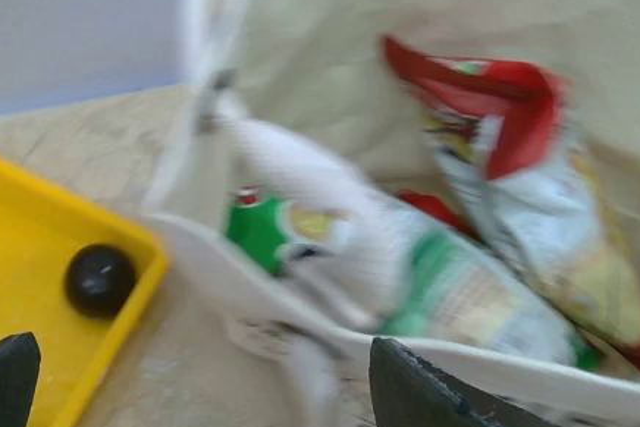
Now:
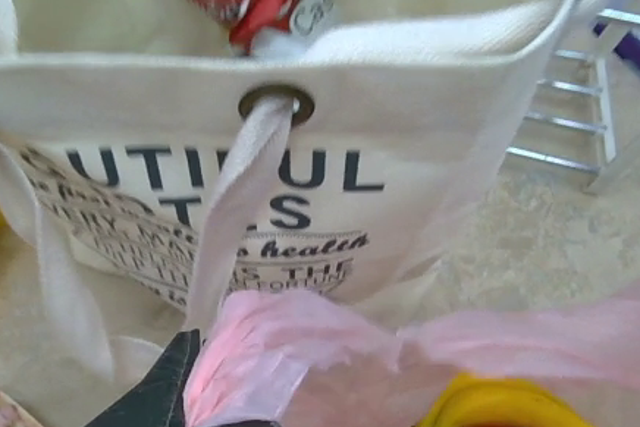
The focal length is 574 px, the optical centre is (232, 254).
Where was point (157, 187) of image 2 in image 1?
hidden
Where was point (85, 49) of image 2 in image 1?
[277, 125]
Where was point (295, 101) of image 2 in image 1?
out of view
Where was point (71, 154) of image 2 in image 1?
hidden
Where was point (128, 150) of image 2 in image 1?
hidden
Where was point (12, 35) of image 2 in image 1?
[396, 281]
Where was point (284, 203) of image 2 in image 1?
out of view
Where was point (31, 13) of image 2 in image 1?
[255, 108]
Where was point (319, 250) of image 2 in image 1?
out of view
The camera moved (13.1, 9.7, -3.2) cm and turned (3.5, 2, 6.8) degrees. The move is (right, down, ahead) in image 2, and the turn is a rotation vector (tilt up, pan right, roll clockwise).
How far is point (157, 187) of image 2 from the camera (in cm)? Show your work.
Same point in image 1: hidden, so can't triangulate
Depth by eye ≈ 25.7 cm
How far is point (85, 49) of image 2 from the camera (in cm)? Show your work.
Same point in image 1: (277, 125)
Lens distortion: small
With the camera's turn undone = (277, 125) rotated by (-3.5, -2, -6.8) degrees = (243, 158)
Disparity in x = 243 - 85 = 158 px
Pixels from centre = 243 - 232 = 11 px
Depth = (focal length · move right - pixels from centre · move ahead) / disparity = (574 · 13.1 - 11 · (-3.2)) / 158 = (7519.4 - (-35.2)) / 158 = 7554.6 / 158 = 47.8 cm
